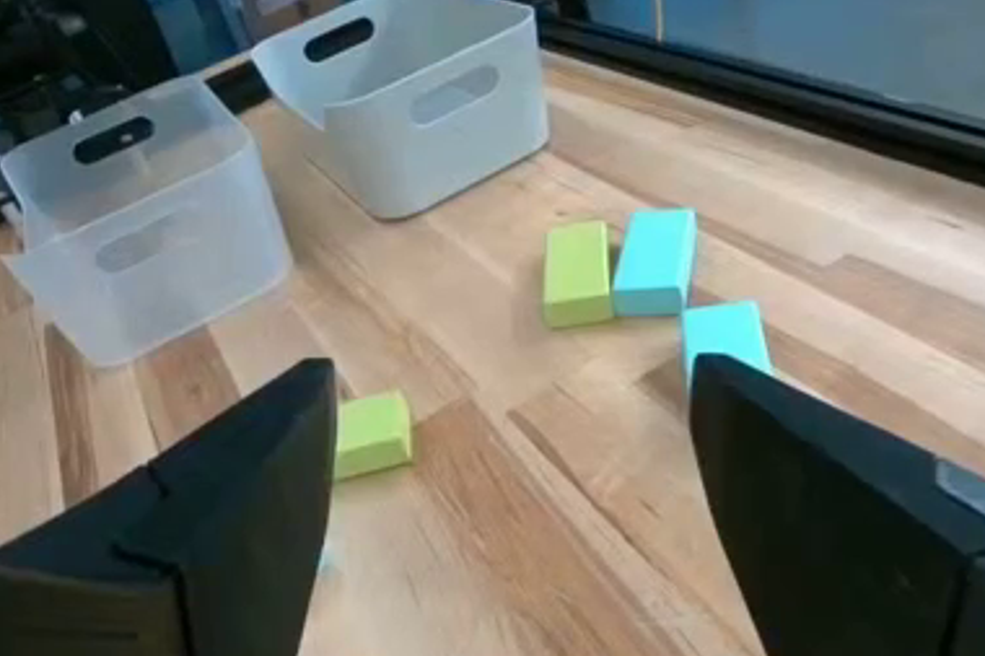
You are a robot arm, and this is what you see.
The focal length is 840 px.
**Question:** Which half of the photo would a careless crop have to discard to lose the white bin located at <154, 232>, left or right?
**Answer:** left

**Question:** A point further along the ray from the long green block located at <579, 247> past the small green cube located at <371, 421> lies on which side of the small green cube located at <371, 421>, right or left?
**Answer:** left

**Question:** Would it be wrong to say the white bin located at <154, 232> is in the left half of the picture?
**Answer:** no

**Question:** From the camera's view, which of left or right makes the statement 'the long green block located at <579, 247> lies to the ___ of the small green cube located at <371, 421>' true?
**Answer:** right

